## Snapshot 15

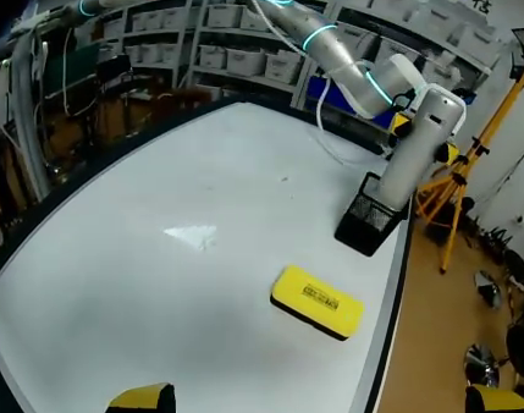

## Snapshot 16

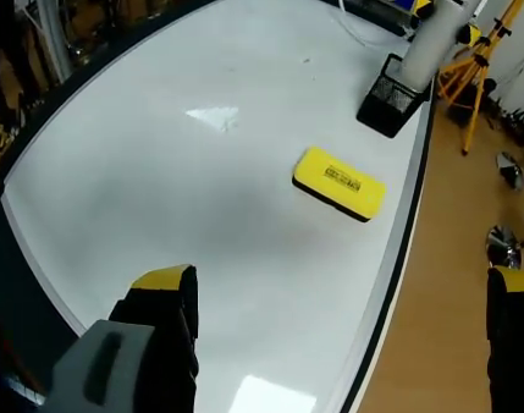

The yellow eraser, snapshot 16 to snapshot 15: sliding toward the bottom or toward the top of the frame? toward the bottom
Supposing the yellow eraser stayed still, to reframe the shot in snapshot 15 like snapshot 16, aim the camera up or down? down
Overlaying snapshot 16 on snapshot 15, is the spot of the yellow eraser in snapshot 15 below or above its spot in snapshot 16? below
